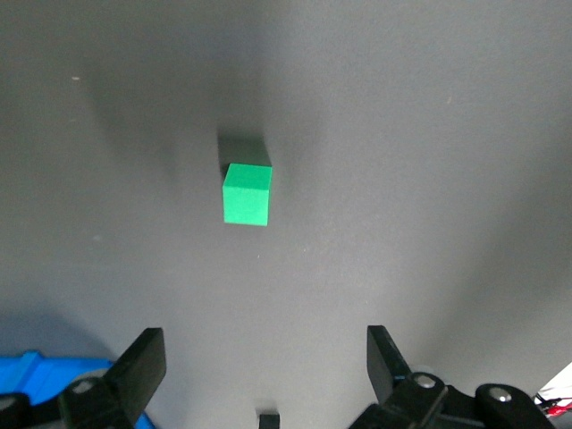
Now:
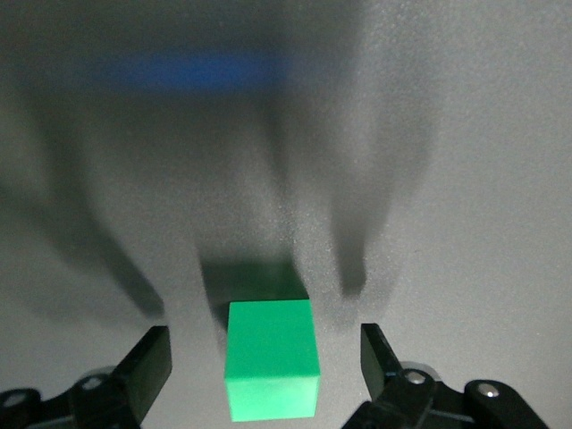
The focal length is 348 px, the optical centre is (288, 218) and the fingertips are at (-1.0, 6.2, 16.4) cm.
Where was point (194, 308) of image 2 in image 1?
[210, 165]
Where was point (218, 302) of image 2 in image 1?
[224, 162]
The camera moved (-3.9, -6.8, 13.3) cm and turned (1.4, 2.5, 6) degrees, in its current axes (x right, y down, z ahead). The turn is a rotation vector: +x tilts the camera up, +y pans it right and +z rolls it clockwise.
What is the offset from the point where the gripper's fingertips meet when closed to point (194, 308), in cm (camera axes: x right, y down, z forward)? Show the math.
Match in image 1: (210, 165)
Lens distortion: small
Without the rotation = (210, 165) rotated by (-1.4, -2.5, -6) degrees = (189, 182)
Parallax in y = 182 − 308 = -126 px
Pixels from centre = 182 − 218 = -36 px
Depth = (focal length × move down − pixels from centre × move ahead) / parallax = (348 × (-6.8) − (-36) × 13.3) / (-126) = (-2366.4 − (-478.8)) / (-126) = -1887.6 / (-126) = 15.0 cm
Right of the camera = (x − centre x) × depth / focal length = (194 − 288) × 15.0 / 348 = -4.1 cm
Down from the camera = (y − centre y) × depth / focal length = (308 − 218) × 15.0 / 348 = 3.9 cm
Offset = (right, down, depth) − fingertips = (-4.1, 3.9, 15.0) − (-1.0, 6.2, 16.4) = (-3.1, -2.3, -1.4) cm
Would the fingertips close on that exact spot? no
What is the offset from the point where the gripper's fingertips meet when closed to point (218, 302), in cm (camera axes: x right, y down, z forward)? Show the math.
Match in image 1: (224, 162)
Lens distortion: small
Without the rotation = (224, 162) rotated by (-1.4, -2.5, -6) degrees = (203, 178)
Parallax in y = 178 − 302 = -124 px
Pixels from centre = 178 − 218 = -40 px
Depth = (focal length × move down − pixels from centre × move ahead) / parallax = (348 × (-6.8) − (-40) × 13.3) / (-124) = (-2366.4 − (-532)) / (-124) = -1834.4 / (-124) = 14.8 cm
Right of the camera = (x − centre x) × depth / focal length = (218 − 288) × 14.8 / 348 = -3.0 cm
Down from the camera = (y − centre y) × depth / focal length = (302 − 218) × 14.8 / 348 = 3.6 cm
Offset = (right, down, depth) − fingertips = (-3.0, 3.6, 14.8) − (-1.0, 6.2, 16.4) = (-2.0, -2.6, -1.6) cm
Would the fingertips close on that exact spot? no
